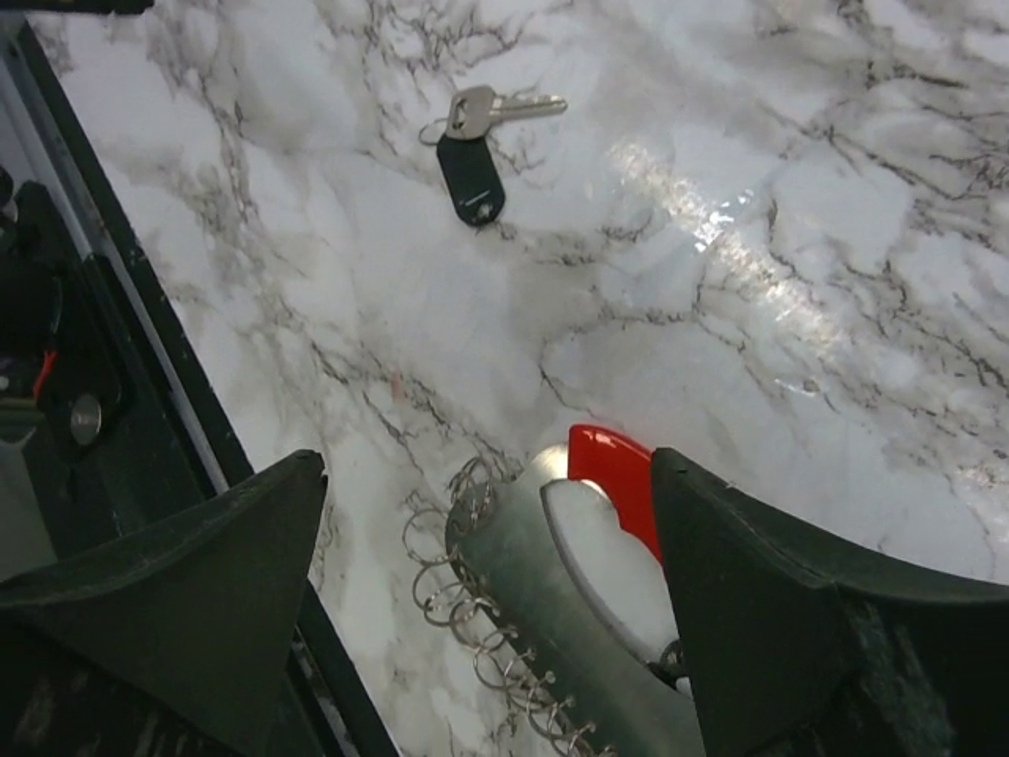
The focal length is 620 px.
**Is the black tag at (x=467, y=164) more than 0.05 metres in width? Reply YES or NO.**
NO

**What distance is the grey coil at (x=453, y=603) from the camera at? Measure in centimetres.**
24.6 centimetres

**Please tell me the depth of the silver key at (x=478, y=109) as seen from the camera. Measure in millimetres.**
259 millimetres

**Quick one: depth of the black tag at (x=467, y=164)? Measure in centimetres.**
25.7 centimetres

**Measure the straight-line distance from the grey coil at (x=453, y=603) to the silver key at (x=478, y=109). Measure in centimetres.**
20.3 centimetres

